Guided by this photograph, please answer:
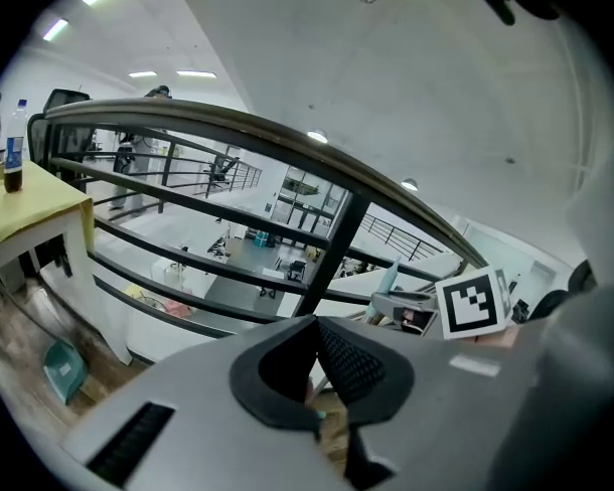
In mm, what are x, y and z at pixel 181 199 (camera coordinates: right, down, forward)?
(-320, -115, 316)

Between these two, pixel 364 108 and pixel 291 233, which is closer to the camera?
pixel 291 233

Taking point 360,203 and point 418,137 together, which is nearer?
point 360,203

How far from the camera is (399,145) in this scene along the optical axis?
3209 mm

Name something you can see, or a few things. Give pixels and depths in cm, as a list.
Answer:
- handle (390, 279): 23.7 cm

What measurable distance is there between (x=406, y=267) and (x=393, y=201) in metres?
0.28

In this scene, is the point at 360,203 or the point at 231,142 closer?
the point at 231,142

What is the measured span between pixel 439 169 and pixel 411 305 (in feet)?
16.35

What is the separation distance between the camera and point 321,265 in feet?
1.48

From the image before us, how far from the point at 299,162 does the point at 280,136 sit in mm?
72

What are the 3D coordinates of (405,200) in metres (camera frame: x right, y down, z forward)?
(0.286, -0.130, 0.386)

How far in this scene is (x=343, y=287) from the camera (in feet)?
7.26

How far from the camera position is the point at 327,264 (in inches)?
17.79

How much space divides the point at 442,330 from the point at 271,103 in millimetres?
4494

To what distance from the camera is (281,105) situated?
2.98 metres

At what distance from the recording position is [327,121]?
347.1 cm

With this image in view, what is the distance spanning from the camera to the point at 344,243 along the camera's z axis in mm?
430

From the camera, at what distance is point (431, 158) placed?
2904mm
